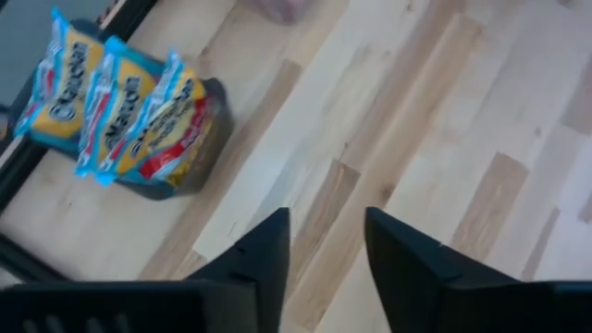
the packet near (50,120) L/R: left
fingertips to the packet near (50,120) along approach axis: 19.3 cm
